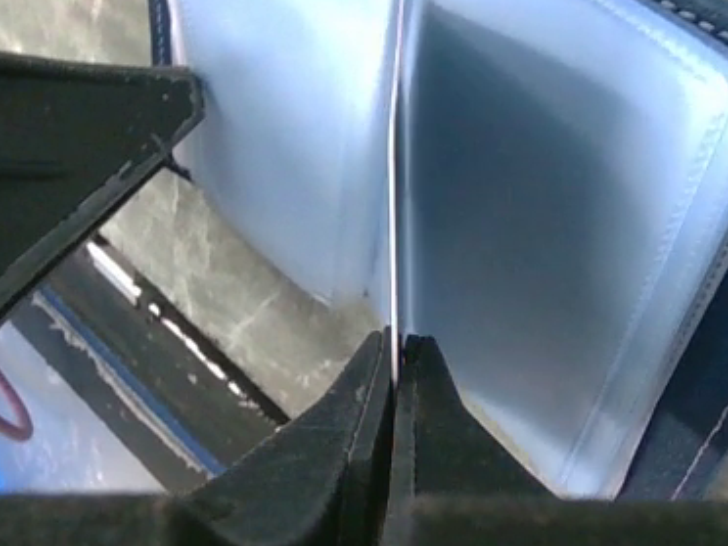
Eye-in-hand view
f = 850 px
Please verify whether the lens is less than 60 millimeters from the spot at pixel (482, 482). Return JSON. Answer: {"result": false}
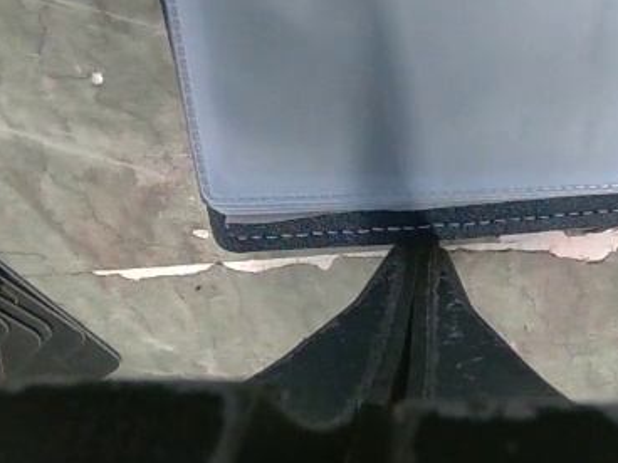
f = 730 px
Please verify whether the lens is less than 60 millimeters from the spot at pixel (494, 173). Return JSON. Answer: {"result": false}
